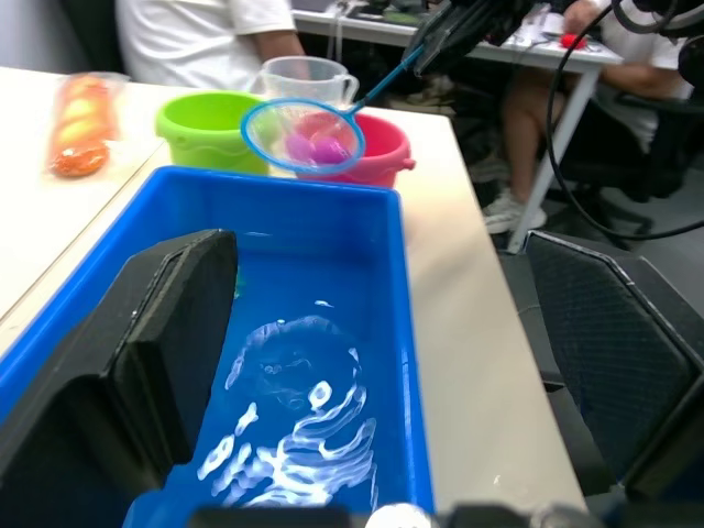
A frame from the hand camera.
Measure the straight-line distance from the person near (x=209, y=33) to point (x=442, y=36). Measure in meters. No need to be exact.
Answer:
Somewhere around 0.77 m.
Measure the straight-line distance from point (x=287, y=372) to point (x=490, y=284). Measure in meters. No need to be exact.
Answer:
Somewhere around 0.21 m.
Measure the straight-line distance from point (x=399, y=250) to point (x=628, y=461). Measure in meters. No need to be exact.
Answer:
Somewhere around 0.22 m.
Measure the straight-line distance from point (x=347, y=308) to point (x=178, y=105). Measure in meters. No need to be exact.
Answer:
Somewhere around 0.26 m.
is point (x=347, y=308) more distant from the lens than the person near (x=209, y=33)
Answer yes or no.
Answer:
no
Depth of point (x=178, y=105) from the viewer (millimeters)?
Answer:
Close to 419 mm.
